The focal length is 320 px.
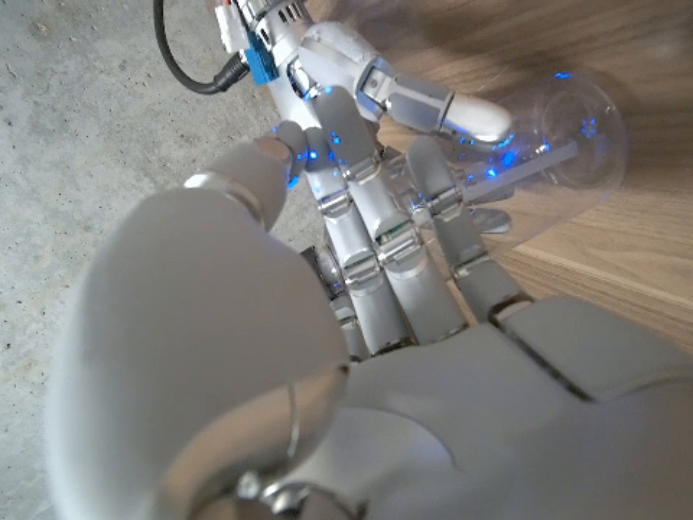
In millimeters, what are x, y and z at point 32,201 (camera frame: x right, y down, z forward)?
(-567, -97, 583)

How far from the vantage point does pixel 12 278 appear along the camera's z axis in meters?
0.599

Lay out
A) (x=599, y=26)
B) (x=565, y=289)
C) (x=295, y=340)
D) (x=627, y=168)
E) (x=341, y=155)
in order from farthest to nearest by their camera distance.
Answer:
(x=565, y=289) > (x=627, y=168) > (x=599, y=26) > (x=341, y=155) > (x=295, y=340)

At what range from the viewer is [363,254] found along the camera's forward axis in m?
0.118

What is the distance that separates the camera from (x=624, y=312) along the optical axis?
24.0 cm

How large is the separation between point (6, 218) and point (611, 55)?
84.3 centimetres

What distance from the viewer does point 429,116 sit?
0.138 meters

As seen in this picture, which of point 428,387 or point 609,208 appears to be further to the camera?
point 609,208

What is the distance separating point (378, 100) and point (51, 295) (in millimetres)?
779

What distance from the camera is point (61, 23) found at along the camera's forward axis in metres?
0.540

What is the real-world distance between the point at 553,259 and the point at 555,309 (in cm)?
23.4

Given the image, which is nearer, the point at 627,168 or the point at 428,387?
the point at 428,387

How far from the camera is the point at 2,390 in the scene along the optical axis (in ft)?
2.095

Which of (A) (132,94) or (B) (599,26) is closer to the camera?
(B) (599,26)

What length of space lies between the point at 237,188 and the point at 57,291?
777 millimetres

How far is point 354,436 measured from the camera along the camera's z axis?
5.6 centimetres

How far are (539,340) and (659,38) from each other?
14.4 cm

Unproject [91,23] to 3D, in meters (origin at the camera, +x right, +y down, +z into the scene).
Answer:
(-0.432, -0.367, 0.554)

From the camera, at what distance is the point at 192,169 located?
664 millimetres

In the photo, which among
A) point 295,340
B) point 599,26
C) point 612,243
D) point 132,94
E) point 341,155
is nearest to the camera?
point 295,340

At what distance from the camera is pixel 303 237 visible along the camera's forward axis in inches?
30.93

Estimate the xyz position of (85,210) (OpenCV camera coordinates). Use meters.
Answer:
(-0.497, -0.087, 0.615)

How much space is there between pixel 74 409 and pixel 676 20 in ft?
0.678
